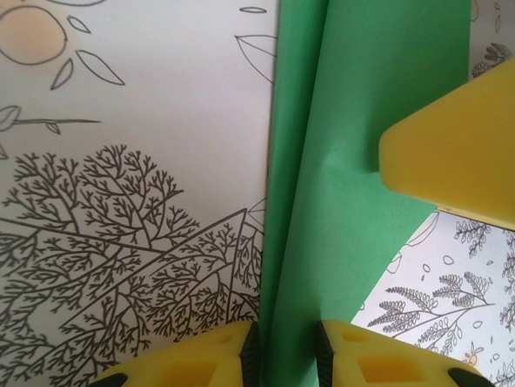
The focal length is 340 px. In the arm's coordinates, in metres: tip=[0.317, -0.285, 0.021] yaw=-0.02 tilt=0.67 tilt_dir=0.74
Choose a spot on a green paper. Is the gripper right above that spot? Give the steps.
Green paper: pixel (395, 54)
Going straight down, the gripper lands at: (284, 331)
Offset right in the image ≈ 0.035 m
Offset up in the image ≈ 0.082 m
Image right, in the arm's axes = (cos(yaw), sin(yaw)) = (cos(-0.02), sin(-0.02)) = (1.000, -0.020)
Image up, in the arm's axes = (-sin(yaw), cos(yaw)) = (0.020, 1.000)
Move = offset right × image right + offset up × image up = 0.035 × (1.000, -0.020) + 0.082 × (0.020, 1.000) = (0.037, 0.081) m
Target = tip + move = (0.317, -0.285) + (0.037, 0.081) = (0.354, -0.204) m
Distance to move = √(0.037² + 0.081²) = 0.089 m
Lined up (within 0.02 m)? 0.089 ≥ 0.02, so no
